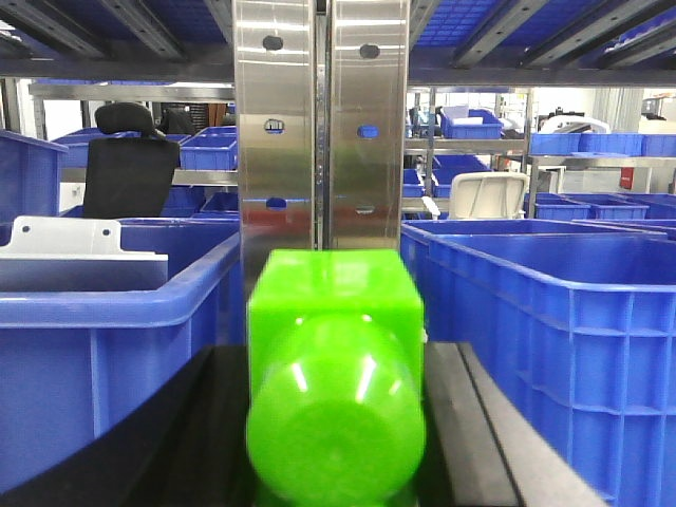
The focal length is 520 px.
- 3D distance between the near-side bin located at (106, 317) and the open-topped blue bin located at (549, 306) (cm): 27.5
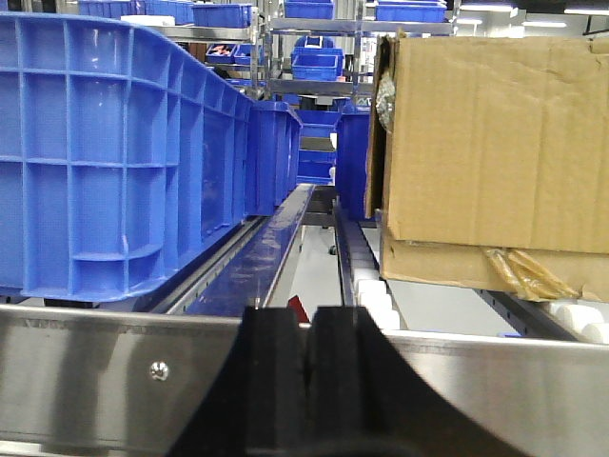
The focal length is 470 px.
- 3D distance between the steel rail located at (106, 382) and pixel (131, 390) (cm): 1.3
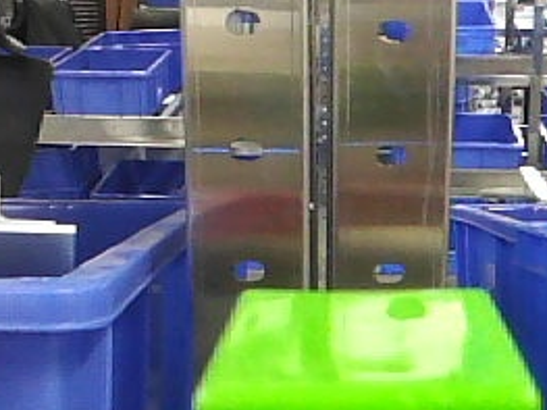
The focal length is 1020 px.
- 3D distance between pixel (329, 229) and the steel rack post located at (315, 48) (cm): 8.2
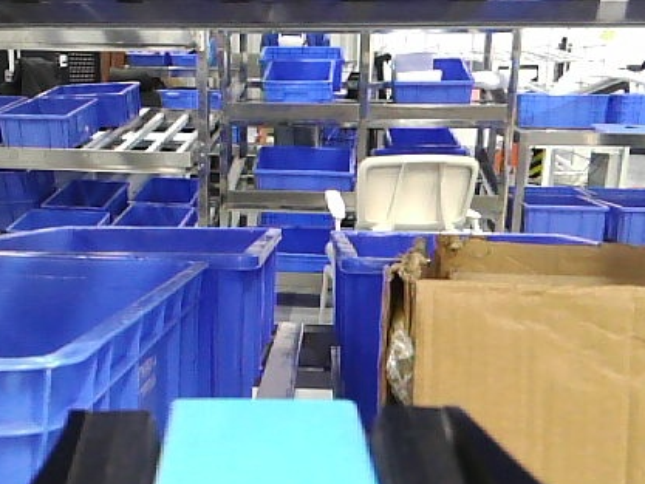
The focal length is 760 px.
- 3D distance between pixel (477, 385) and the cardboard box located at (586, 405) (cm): 5.6
